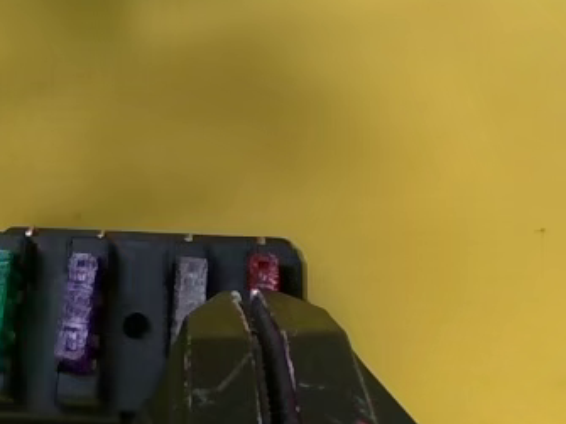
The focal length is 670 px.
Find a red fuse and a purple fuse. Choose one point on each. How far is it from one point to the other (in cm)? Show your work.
Red fuse: at (262, 267), depth: about 12.4 cm
Purple fuse: at (75, 348), depth: about 11.7 cm
Offset across the image: about 3.7 cm
Depth offset = 12.4 - 11.7 = 0.7 cm
Total distance = sqrt(offset across the image^2 + depth offset^2) = sqrt(3.7^2 + 0.7^2) = 3.8 cm
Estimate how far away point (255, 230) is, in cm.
14.7
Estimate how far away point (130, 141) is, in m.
0.15
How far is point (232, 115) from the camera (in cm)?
15.7
